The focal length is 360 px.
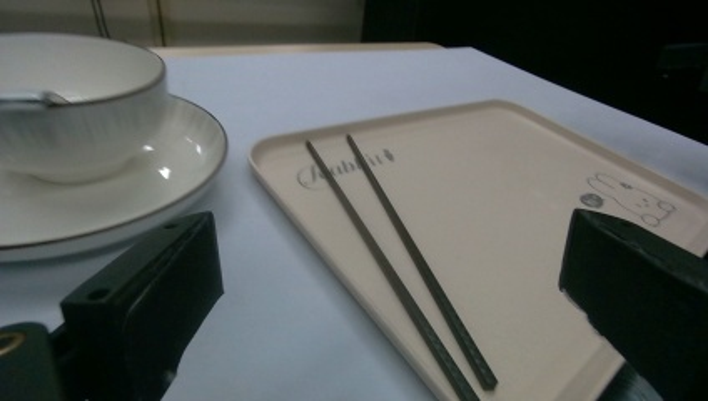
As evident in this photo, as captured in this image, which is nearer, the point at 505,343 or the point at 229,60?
the point at 505,343

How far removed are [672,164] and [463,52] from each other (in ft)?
1.313

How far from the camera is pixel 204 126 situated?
0.270 metres

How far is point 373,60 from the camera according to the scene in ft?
1.818

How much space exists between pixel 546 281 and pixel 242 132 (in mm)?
265

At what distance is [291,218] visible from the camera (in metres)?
0.237

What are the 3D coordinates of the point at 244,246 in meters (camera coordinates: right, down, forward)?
(-0.066, 0.027, 0.218)

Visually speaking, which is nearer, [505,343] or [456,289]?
[505,343]

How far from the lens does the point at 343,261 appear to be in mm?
220

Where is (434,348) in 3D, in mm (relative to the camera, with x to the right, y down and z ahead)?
(41, 74, 182)

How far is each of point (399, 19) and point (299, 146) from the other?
115.3 centimetres

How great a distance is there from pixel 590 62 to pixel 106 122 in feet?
3.402

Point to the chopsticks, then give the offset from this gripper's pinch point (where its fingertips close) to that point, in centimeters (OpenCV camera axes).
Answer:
[381,254], offset (0.7, 2.6, 11.4)

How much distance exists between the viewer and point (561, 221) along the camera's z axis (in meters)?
0.297

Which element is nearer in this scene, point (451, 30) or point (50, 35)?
point (50, 35)

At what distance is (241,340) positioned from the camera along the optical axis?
171 mm

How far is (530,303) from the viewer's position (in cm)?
22.1

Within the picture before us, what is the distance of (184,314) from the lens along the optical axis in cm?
7.1
